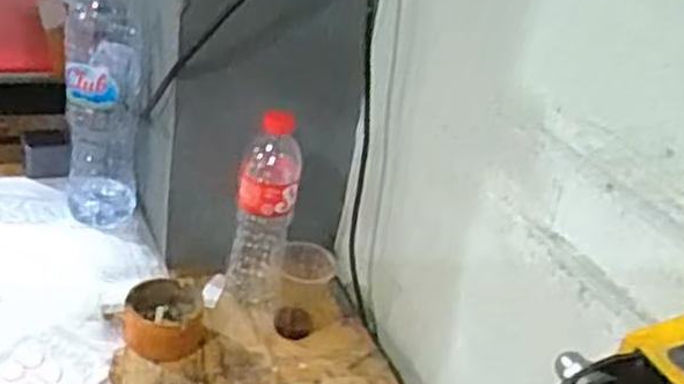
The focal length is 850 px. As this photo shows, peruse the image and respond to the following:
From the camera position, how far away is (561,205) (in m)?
0.707

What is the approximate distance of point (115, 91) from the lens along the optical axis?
3.136ft

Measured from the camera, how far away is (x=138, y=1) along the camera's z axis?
966 millimetres

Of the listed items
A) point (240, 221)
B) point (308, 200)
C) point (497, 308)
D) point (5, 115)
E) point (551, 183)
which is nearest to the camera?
point (551, 183)

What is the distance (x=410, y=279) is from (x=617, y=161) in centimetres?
32.2

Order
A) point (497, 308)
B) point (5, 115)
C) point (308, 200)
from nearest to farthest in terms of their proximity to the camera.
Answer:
point (497, 308), point (308, 200), point (5, 115)

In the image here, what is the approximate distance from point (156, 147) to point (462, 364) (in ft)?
1.407

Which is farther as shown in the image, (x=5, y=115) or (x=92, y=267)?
(x=5, y=115)

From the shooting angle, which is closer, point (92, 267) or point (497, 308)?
point (497, 308)

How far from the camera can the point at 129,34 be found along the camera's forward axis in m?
1.002

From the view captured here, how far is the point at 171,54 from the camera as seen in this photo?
3.275 feet

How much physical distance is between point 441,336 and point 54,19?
917 mm

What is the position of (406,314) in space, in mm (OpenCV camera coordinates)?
(70, 133, 931)

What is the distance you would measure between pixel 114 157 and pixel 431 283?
42.0 cm

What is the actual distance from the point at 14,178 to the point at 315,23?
19.31 inches

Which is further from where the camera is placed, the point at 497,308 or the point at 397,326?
the point at 397,326

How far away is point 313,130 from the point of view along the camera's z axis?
102.1 cm

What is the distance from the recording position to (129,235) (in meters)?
1.055

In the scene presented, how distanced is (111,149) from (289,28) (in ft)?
0.912

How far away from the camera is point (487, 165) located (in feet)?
2.676

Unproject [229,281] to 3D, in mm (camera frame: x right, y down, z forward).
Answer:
(-131, 105, 984)

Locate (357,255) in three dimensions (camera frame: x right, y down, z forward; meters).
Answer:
(0.018, 0.077, 1.040)

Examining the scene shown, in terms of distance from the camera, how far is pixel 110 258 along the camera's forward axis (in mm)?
995
